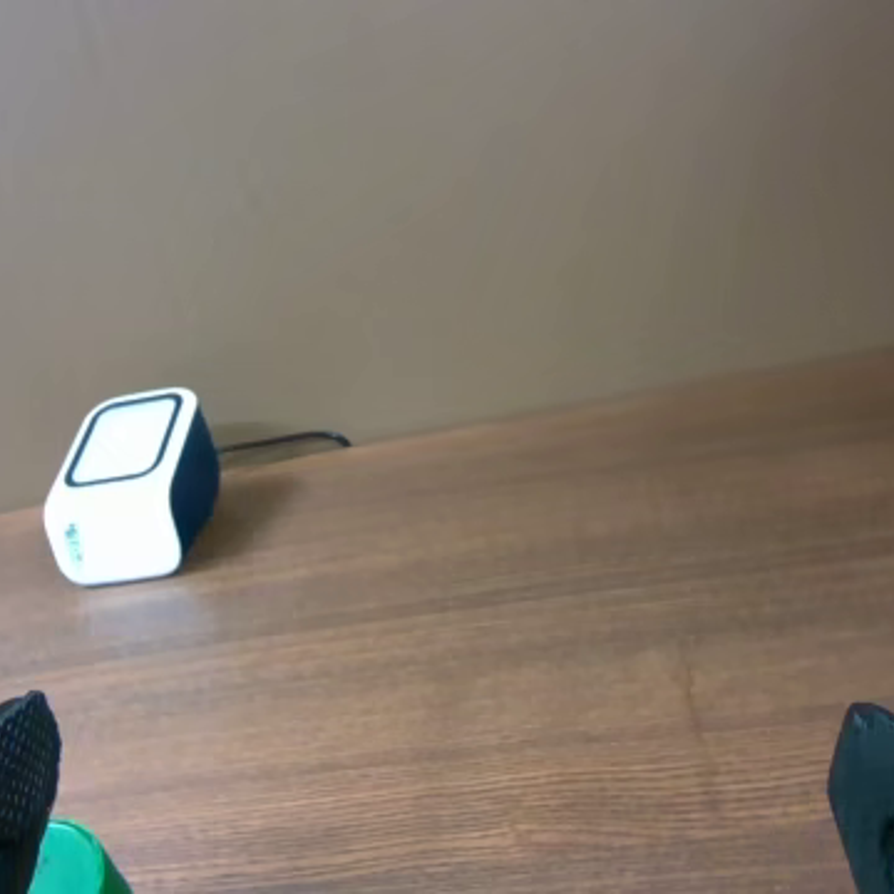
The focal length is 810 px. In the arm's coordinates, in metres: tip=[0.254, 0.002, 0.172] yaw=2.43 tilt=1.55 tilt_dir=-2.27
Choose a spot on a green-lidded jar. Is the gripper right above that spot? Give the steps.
Green-lidded jar: pixel (68, 840)
Where the gripper would land: below the picture
Gap right in the picture ≈ -0.135 m
Gap up in the picture ≈ 0.087 m
Picture right, in the arm's axes = (cos(yaw), sin(yaw)) = (cos(2.43), sin(2.43)) = (-0.757, 0.653)
Picture up, in the arm's axes = (-sin(yaw), cos(yaw)) = (-0.653, -0.757)
Move = gap right × picture right + gap up × picture up = -0.135 × (-0.757, 0.653) + 0.087 × (-0.653, -0.757) = (0.045, -0.154) m
Target = tip + move = (0.254, 0.002) + (0.045, -0.154) = (0.299, -0.152) m
Length of the move = √(0.045² + (-0.154)²) = 0.160 m
Lined up (within 0.02 m)? 0.160 ≥ 0.02, so no
